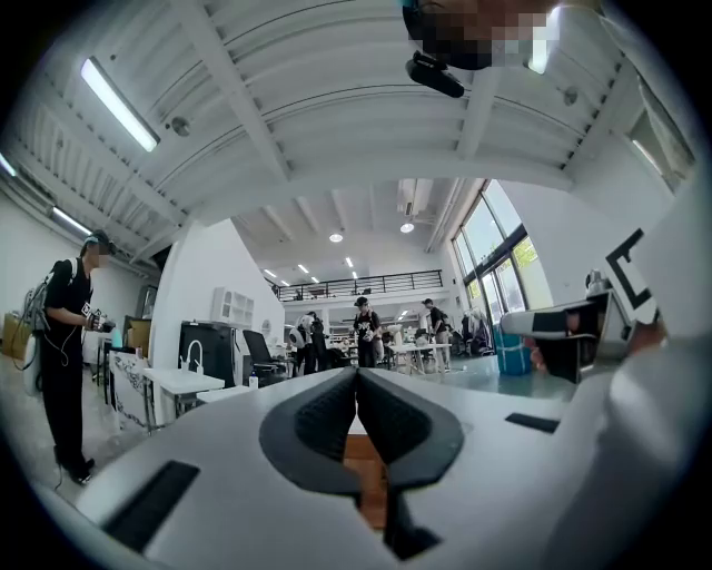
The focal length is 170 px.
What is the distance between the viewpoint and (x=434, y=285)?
6.428 m

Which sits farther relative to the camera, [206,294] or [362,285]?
[362,285]

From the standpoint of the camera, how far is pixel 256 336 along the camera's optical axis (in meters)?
1.814

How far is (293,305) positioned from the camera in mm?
6808

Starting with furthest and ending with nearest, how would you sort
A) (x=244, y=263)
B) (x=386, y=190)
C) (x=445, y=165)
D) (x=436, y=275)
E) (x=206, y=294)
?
(x=436, y=275), (x=386, y=190), (x=244, y=263), (x=206, y=294), (x=445, y=165)

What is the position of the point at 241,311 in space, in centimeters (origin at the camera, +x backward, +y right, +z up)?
(-357.6, -271.8, -66.2)

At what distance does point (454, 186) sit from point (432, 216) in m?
1.965

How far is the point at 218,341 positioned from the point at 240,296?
2.211 m

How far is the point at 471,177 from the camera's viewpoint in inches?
58.14

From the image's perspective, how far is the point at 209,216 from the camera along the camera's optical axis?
5.974ft

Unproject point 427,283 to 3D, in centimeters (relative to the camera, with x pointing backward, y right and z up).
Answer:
(-646.0, 294.5, 1.7)

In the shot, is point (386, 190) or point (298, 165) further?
point (386, 190)

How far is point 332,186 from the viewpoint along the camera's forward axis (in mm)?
1637

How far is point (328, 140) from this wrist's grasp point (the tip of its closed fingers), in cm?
197.2

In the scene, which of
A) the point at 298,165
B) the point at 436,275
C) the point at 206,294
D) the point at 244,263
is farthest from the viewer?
the point at 436,275

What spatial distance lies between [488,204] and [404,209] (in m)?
2.686

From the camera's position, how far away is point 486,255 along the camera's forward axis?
13.997 feet

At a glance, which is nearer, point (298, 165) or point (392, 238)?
point (298, 165)

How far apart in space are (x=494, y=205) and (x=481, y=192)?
0.662 m

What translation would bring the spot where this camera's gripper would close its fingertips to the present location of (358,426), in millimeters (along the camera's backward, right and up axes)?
(-504, 10, -586)

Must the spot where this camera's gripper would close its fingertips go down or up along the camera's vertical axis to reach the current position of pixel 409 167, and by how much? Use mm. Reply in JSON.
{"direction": "up", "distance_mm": 1223}

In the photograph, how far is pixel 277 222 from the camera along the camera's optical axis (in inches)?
233.63

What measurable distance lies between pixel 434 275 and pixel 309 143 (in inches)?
253.27

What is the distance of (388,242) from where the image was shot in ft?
22.096

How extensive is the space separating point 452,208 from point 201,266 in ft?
23.456

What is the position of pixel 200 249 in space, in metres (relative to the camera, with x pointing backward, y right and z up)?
(-2.438, -2.860, 0.630)

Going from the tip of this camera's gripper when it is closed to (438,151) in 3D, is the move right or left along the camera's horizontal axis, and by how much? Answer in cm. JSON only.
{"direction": "right", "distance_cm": 90.0}
